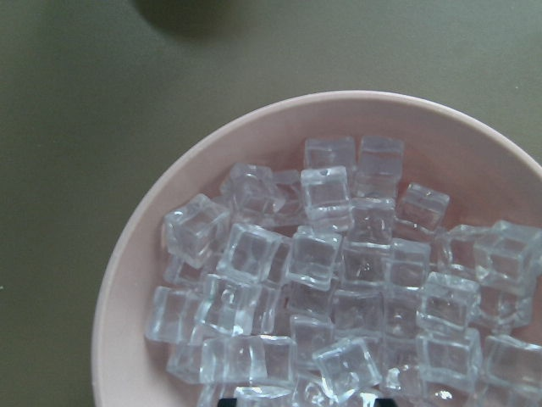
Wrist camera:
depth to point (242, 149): 0.17 m
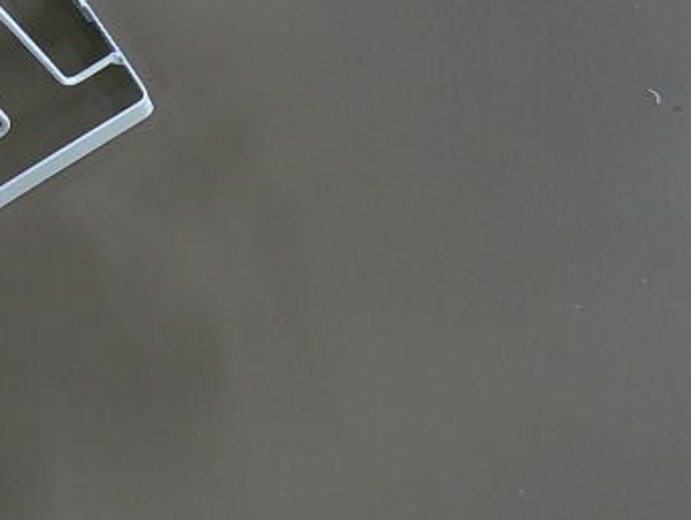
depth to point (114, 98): 0.42 m
